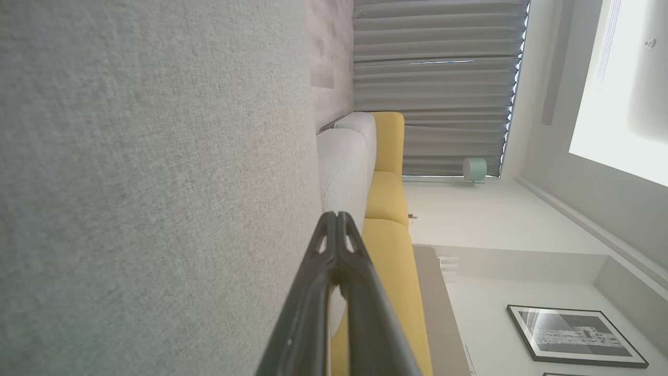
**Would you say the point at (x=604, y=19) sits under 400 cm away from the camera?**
yes

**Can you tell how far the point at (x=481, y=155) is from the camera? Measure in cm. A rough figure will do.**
345 cm

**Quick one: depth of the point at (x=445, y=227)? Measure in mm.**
2250 mm

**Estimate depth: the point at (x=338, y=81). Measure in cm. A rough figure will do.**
235 cm

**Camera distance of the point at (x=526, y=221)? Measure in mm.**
2289 mm

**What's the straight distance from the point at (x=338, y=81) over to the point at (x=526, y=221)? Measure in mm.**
2156 mm

